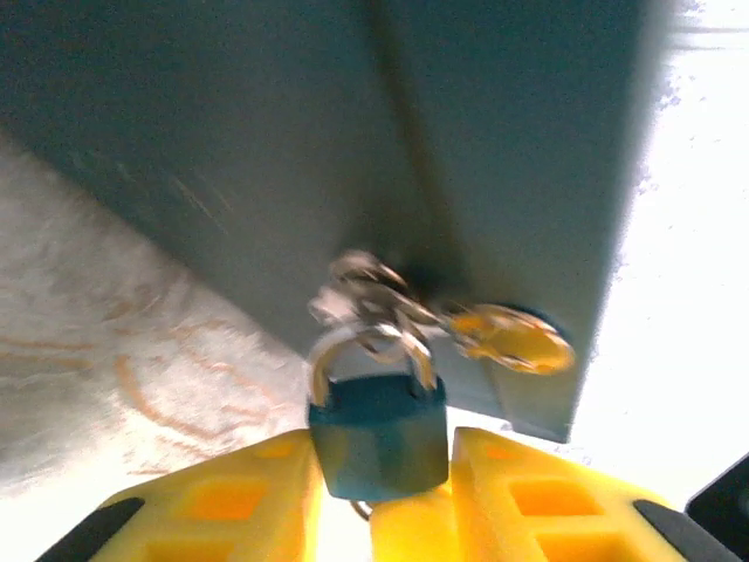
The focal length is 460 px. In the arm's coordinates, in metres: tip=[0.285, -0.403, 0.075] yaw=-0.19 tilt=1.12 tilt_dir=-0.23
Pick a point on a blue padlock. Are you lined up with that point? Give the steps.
Blue padlock: pixel (380, 433)
Going straight down, the gripper lands at: (386, 454)
Offset right in the image: about -0.007 m
Offset up in the image: about 0.013 m
Image right, in the arm's axes = (cos(yaw), sin(yaw)) = (cos(-0.19), sin(-0.19)) = (0.982, -0.189)
Image up, in the arm's axes = (-sin(yaw), cos(yaw)) = (0.189, 0.982)
Move = offset right * image right + offset up * image up = -0.007 * (0.982, -0.189) + 0.013 * (0.189, 0.982) = (-0.004, 0.014) m
Goal = tip + move = (0.285, -0.403) + (-0.004, 0.014) = (0.281, -0.389) m
Distance to move = sqrt((-0.004)^2 + 0.014^2) = 0.015 m
Lined up (within 0.02 m)? 0.015 < 0.02, so yes
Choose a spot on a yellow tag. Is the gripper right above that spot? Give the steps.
Yellow tag: pixel (515, 337)
Going straight down, the gripper lands at: (386, 454)
Offset right in the image: about 0.009 m
Offset up in the image: about 0.029 m
Image right, in the arm's axes = (cos(yaw), sin(yaw)) = (cos(-0.19), sin(-0.19)) = (0.982, -0.189)
Image up, in the arm's axes = (-sin(yaw), cos(yaw)) = (0.189, 0.982)
Move = offset right * image right + offset up * image up = 0.009 * (0.982, -0.189) + 0.029 * (0.189, 0.982) = (0.014, 0.027) m
Goal = tip + move = (0.285, -0.403) + (0.014, 0.027) = (0.299, -0.376) m
Distance to move = sqrt(0.014^2 + 0.027^2) = 0.030 m
Lined up (within 0.02 m)? 0.030 >= 0.02, so no
